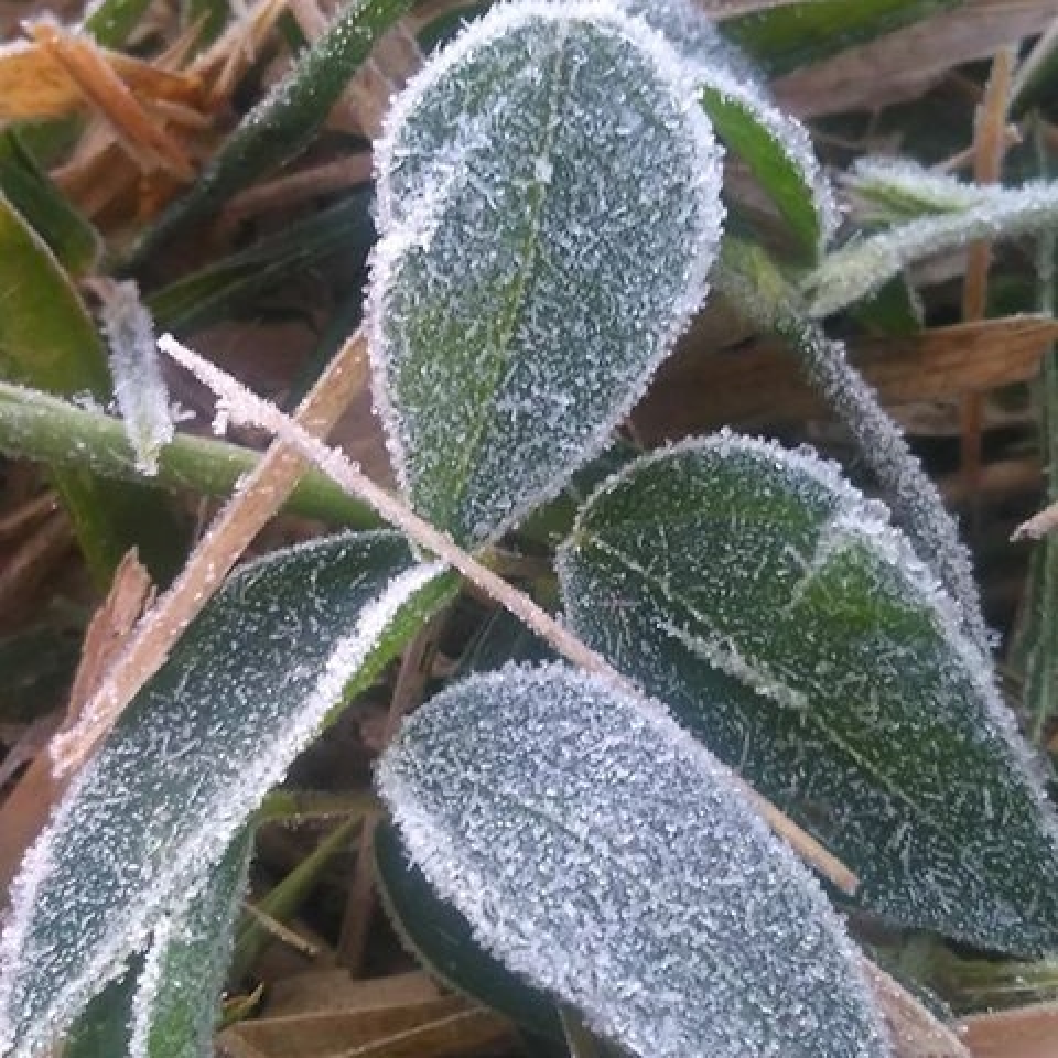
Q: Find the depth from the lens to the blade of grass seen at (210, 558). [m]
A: 0.150 meters
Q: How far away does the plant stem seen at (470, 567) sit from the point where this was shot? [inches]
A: 5.7 inches
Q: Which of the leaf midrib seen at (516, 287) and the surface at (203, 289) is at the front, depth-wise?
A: The leaf midrib seen at (516, 287)
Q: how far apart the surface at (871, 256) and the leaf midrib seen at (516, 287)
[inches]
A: 1.2 inches
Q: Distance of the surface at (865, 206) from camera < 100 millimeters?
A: No
